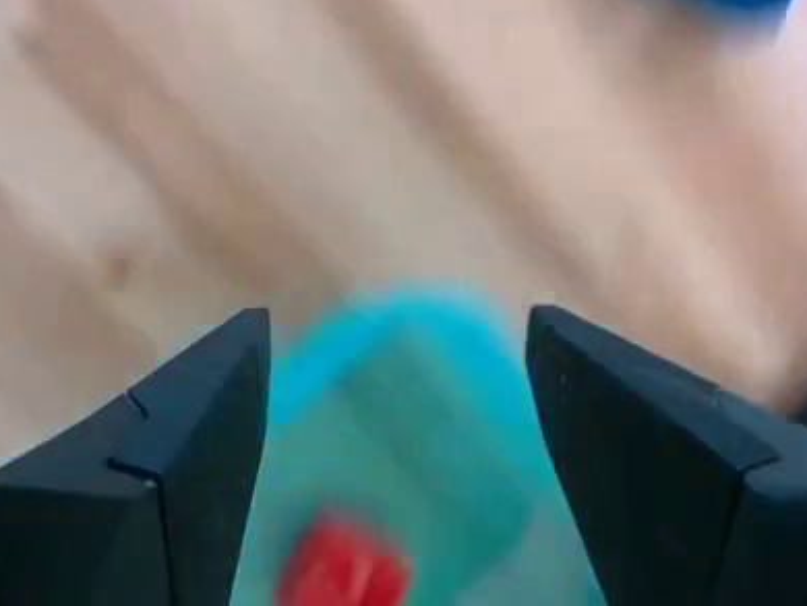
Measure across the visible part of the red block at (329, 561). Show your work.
True size ≈ 4.0 cm
Endpoints: (288, 561), (406, 561)
Apparent size = 406 - 288 = 118 px
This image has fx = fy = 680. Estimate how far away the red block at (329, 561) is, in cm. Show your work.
Distance from the camera = focal length * true size / apparent size = 680 * 4.0 / 118 = 23.1 cm
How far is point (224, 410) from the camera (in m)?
0.077
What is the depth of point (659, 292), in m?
0.253
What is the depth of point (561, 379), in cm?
9.3
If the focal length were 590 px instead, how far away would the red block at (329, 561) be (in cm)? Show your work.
Distance from the camera = focal length * true size / apparent size = 590 * 4.0 / 118 = 20.0 cm
